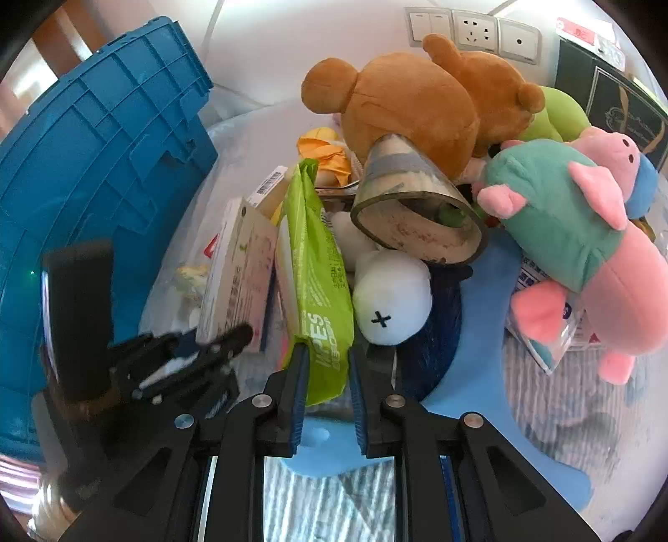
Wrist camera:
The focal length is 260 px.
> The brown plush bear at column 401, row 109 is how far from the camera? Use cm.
12.7
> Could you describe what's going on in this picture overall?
A black two-fingered gripper is reaching toward a cluttered pile on a light surface, with its fingers on either side of a bright green packet. Around it are several soft toys, some boxes and a roll of tape, with a large blue plastic crate on the left. Electrical sockets are mounted on the white wall behind.
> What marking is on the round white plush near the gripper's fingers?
A small black X
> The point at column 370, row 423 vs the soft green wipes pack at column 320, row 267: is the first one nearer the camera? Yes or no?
Yes
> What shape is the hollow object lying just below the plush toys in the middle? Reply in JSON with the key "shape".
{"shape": "cylinder"}
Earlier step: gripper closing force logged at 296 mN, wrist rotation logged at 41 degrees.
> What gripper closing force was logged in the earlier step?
296 mN
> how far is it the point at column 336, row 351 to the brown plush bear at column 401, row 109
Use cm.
14.7
